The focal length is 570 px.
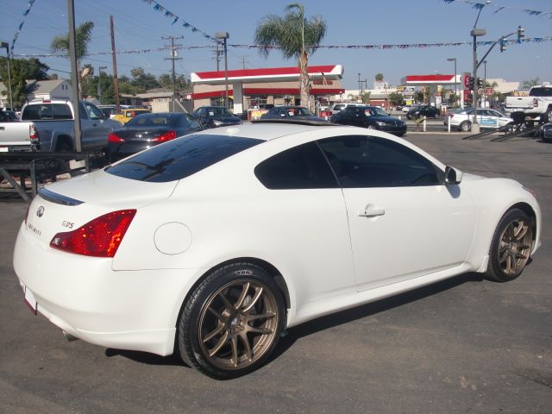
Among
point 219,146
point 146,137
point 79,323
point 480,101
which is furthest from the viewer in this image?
point 480,101

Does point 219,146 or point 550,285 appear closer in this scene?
point 219,146

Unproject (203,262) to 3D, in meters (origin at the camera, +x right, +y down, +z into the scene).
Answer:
(-0.42, 0.33, 3.34)

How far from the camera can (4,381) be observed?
3574 millimetres

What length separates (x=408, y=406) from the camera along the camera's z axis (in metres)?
3.27

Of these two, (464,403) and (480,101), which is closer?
(464,403)

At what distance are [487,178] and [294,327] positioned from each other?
7.71ft

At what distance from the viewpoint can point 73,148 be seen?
14242mm

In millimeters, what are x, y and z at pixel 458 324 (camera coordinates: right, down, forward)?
(1429, 922, 4465)

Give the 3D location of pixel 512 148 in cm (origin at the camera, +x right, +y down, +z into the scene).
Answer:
(890, -219, 2142)

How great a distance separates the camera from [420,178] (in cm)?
466

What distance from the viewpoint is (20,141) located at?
485 inches

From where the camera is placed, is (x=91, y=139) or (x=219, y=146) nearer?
(x=219, y=146)

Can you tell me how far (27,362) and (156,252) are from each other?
55.1 inches

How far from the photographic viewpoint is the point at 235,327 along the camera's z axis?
11.8 feet

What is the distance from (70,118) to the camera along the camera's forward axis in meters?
14.6

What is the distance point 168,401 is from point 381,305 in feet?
7.20

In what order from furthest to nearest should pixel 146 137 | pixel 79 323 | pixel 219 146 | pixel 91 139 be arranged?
pixel 91 139 > pixel 146 137 > pixel 219 146 > pixel 79 323

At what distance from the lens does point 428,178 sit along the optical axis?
471cm

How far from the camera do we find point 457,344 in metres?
4.10

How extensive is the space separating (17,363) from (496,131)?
84.0ft

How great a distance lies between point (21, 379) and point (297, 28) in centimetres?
3708

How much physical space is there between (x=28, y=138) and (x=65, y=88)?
2574 inches
